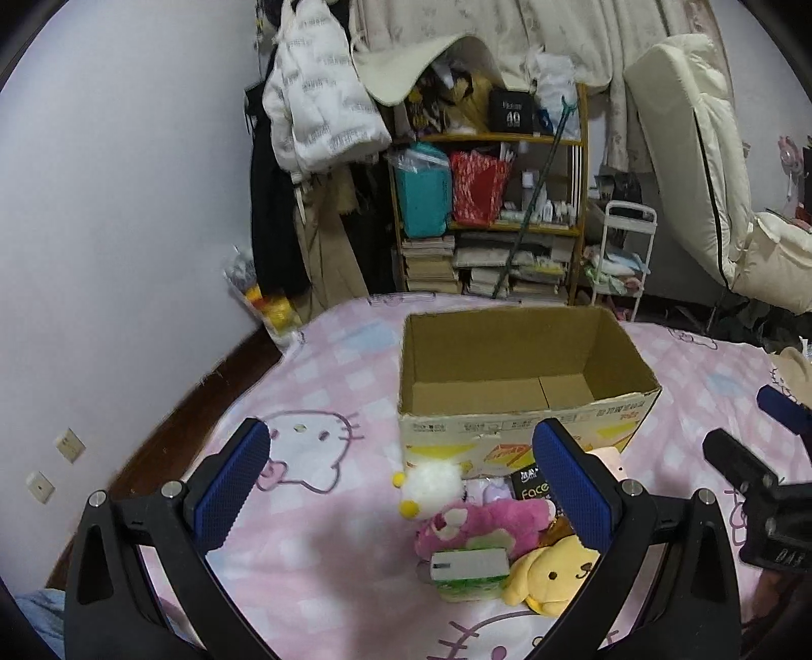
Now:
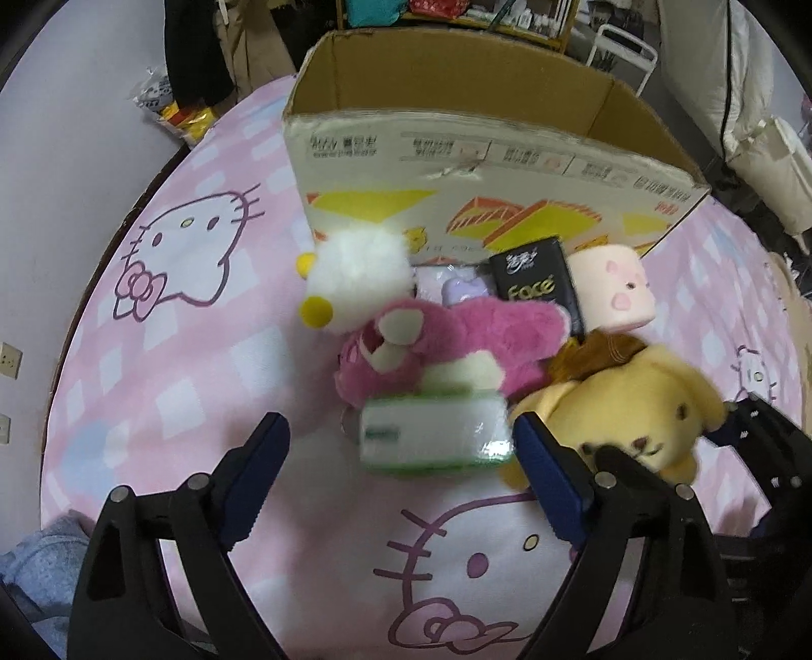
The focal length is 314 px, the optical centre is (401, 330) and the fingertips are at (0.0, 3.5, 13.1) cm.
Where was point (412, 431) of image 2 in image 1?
[457, 564]
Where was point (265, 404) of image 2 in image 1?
[365, 557]
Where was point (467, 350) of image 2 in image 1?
[492, 528]
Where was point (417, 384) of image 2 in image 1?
[463, 546]
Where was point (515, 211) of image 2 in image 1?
[523, 447]
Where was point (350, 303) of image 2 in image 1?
[429, 504]
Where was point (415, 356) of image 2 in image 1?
[462, 532]
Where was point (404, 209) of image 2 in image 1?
[459, 453]
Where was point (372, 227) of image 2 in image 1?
[441, 461]
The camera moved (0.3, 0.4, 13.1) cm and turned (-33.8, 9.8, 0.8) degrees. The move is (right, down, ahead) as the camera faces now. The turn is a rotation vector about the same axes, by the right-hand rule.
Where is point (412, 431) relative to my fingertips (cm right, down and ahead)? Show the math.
Match in image 1: (457, 564)
Lens distortion: too large to triangulate
Estimated depth ≈ 10.4 cm
Right of the camera ≈ 0.4 cm
Down from the camera ≈ 3.5 cm
From the fingertips = (right, down, depth) − fingertips = (0.4, 3.5, 10.4) − (0.0, 3.5, 13.1) = (0.4, 0.0, -2.7) cm
Between the fingers? maybe
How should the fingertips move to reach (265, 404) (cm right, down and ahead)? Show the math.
Match in image 1: (365, 557)
Lens distortion: too large to triangulate
Estimated depth ≈ 16.7 cm
Right of the camera ≈ -8.0 cm
Down from the camera ≈ 4.3 cm
From the fingertips = (right, down, depth) − fingertips = (-8.0, 4.3, 16.7) − (0.0, 3.5, 13.1) = (-8.0, 0.8, 3.6) cm
Between the fingers? no
